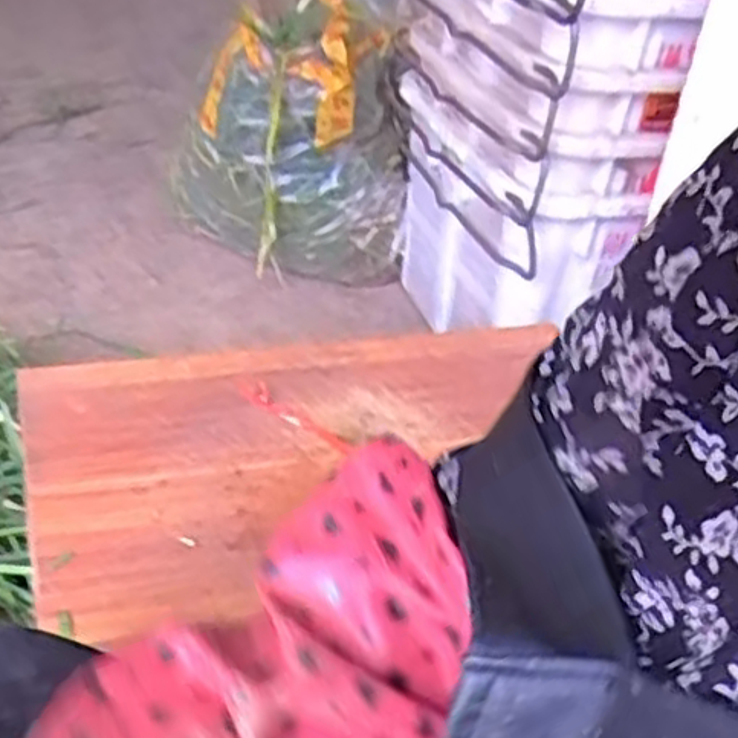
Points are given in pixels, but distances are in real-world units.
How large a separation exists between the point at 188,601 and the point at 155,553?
54 mm

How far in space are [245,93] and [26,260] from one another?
44.2cm

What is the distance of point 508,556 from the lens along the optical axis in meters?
0.293

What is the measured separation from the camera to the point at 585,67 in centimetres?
100.1

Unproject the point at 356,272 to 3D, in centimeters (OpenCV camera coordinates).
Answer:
(-1.9, -14.2, 147.3)

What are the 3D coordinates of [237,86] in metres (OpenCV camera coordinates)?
(-0.175, -0.372, 1.316)

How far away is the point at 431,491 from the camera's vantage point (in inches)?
13.30

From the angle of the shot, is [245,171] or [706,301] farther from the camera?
[245,171]

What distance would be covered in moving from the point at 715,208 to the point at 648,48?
2.714 feet

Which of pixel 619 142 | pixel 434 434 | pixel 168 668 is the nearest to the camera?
pixel 168 668

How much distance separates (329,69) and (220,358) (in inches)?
21.76

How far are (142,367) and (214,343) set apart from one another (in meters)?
0.586

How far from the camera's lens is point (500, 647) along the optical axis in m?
0.260

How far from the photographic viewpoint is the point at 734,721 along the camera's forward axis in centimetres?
22.3

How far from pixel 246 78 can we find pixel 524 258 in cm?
45.1

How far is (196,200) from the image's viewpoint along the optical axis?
147.2 cm

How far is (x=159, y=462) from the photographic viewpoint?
777 mm

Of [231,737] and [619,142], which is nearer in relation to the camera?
[231,737]

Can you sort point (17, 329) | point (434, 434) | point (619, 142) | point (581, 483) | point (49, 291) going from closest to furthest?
point (581, 483)
point (434, 434)
point (619, 142)
point (17, 329)
point (49, 291)

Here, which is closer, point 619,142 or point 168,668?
point 168,668

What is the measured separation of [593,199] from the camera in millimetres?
1109

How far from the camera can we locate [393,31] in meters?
1.315

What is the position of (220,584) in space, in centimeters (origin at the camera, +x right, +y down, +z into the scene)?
(-10.5, 15.3, 68.3)
